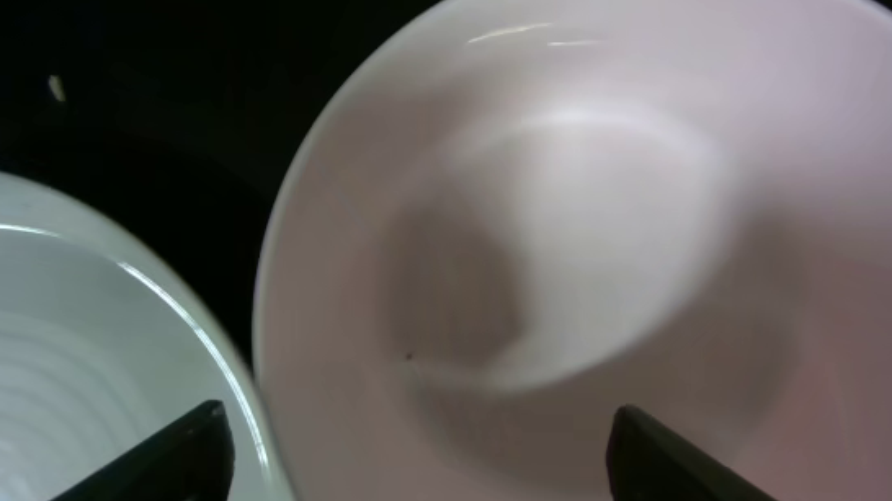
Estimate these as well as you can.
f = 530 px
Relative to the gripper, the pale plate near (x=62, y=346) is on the left.
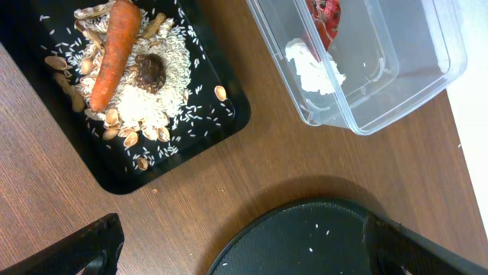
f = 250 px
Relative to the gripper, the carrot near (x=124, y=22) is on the left.
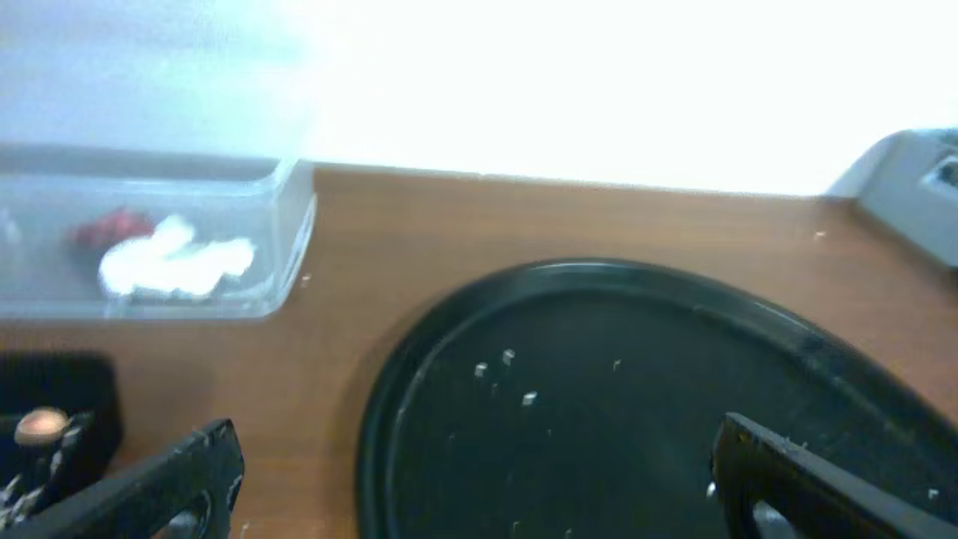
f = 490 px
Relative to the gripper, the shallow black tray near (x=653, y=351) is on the right.
